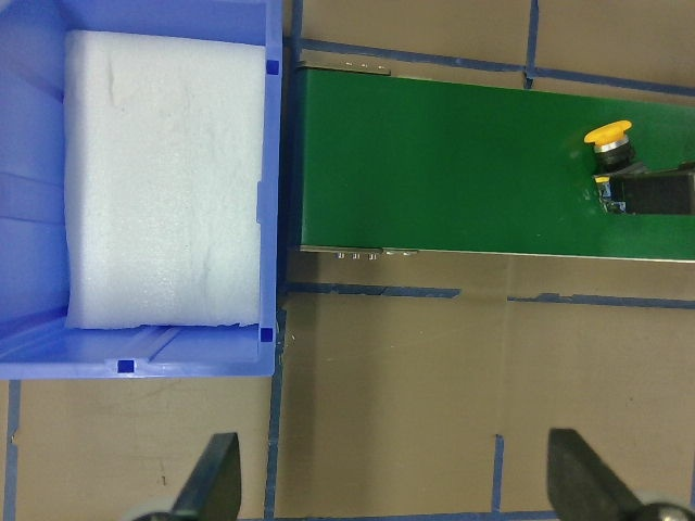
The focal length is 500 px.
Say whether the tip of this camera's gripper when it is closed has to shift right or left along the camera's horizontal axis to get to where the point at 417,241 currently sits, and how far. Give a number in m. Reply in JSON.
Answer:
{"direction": "right", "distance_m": 0.046}

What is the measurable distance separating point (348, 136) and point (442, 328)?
0.731 feet

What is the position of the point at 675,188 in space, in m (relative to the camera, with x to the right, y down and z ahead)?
(0.225, -0.051, 0.347)

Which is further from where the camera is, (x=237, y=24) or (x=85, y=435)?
(x=85, y=435)

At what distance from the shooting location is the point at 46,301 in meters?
0.411

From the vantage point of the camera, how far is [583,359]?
552 mm

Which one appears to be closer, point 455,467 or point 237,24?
point 237,24

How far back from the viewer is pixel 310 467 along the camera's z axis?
1.668 feet

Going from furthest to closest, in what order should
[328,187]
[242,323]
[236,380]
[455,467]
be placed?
[455,467], [236,380], [242,323], [328,187]

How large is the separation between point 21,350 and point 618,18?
647mm

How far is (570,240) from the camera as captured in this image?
46.6 cm

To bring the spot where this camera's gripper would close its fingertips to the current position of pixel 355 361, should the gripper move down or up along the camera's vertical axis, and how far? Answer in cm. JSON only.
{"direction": "down", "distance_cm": 4.4}

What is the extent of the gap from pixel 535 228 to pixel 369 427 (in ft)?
0.841

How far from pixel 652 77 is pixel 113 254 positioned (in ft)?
1.915

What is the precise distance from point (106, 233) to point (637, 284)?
0.547 m

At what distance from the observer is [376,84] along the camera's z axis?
0.433m

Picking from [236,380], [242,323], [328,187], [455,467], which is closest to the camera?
[328,187]

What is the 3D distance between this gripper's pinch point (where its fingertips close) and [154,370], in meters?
0.237

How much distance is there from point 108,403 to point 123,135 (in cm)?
25.0

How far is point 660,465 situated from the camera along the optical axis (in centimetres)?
57.2

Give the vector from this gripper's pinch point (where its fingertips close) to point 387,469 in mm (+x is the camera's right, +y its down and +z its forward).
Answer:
(25, 157, 361)

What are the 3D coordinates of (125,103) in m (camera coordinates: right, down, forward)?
(-0.197, -0.139, 0.441)

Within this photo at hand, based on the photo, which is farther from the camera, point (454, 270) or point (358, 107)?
point (454, 270)

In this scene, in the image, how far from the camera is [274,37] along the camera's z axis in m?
0.362

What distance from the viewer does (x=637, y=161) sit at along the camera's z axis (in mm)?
475

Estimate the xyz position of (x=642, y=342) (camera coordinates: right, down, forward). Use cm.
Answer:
(32.6, 9.0, 56.2)

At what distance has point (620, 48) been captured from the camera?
1.784 ft
